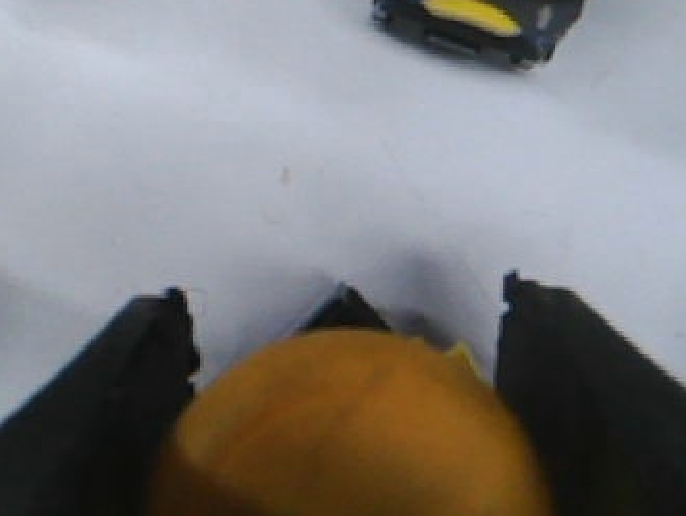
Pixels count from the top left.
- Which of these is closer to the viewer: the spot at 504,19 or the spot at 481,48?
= spot at 504,19
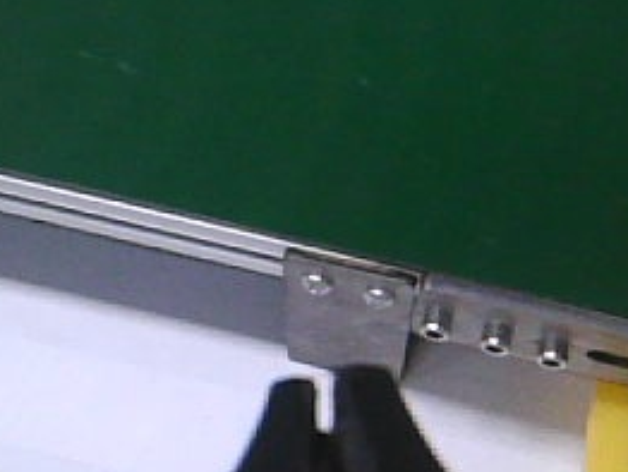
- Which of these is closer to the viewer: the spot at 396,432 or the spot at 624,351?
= spot at 396,432
